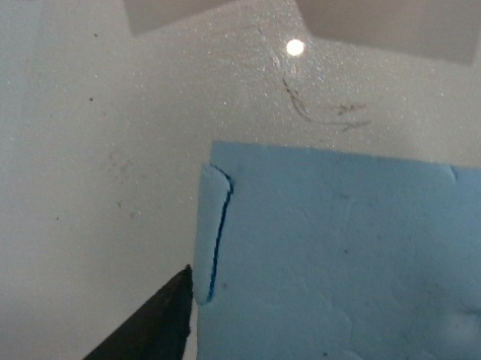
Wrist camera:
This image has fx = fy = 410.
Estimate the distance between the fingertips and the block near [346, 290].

The gap from the gripper tips to the block near [346, 290] is around 0.9 inches.

